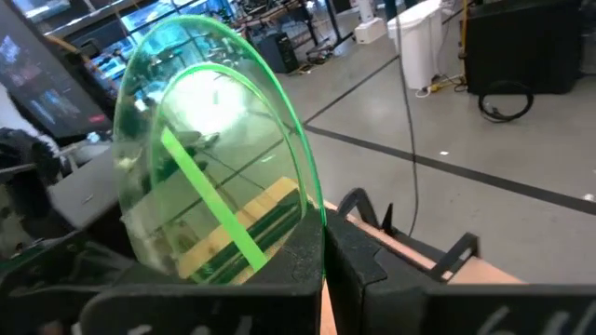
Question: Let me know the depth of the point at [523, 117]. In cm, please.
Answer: 191.3 cm.

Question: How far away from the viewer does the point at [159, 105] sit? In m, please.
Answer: 0.165 m.

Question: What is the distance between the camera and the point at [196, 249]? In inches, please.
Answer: 6.7 in.

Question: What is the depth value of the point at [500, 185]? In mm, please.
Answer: 1593 mm.

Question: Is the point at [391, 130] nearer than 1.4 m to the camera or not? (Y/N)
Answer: N.

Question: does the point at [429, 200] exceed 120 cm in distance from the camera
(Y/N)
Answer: Y.

